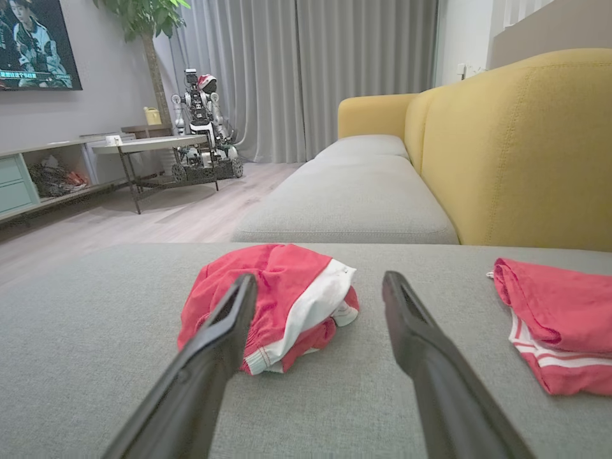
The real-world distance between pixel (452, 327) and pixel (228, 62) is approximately 4.4 meters.
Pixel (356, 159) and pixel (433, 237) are 0.9 meters apart.
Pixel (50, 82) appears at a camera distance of 2.5 meters.
